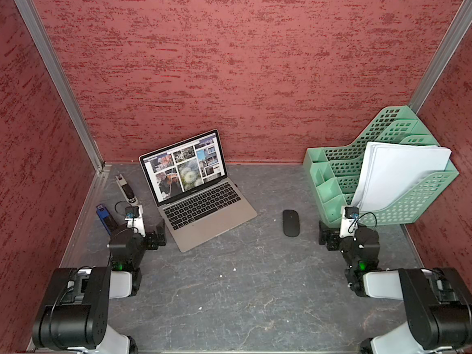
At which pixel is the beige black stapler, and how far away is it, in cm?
(128, 195), 106.4 cm
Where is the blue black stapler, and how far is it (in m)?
(105, 218), 1.016 m
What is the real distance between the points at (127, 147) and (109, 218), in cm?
33.0
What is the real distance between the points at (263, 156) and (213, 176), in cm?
25.0
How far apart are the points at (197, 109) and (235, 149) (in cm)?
24.4
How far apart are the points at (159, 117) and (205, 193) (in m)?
0.329
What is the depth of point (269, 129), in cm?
113.0
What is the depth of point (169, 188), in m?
1.074
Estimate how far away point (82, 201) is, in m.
1.163
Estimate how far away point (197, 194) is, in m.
1.122
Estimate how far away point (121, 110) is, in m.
1.071
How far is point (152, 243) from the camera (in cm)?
85.8
